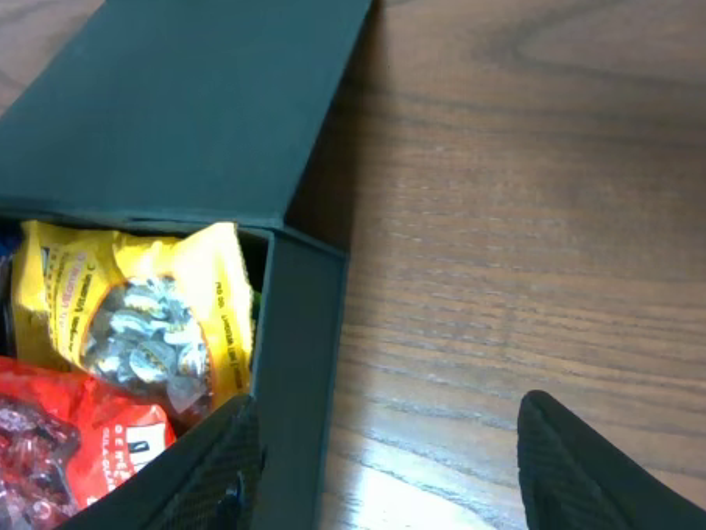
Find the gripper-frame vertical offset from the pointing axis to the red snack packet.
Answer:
Down: 9.9 centimeters
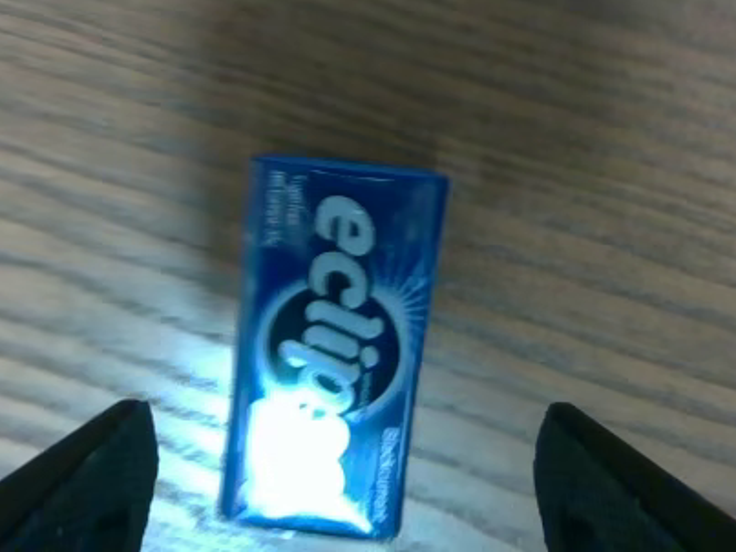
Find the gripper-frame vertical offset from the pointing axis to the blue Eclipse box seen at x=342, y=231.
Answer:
Up: 2.2 centimeters
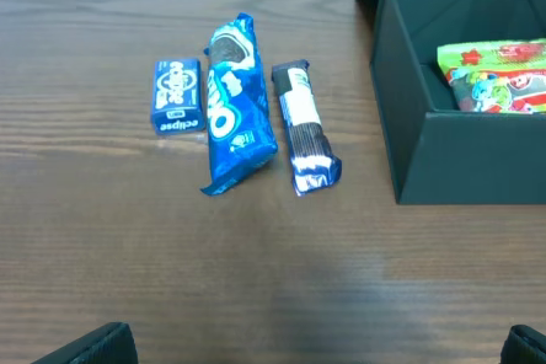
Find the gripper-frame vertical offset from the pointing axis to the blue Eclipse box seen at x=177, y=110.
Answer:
Up: 0.3 centimeters
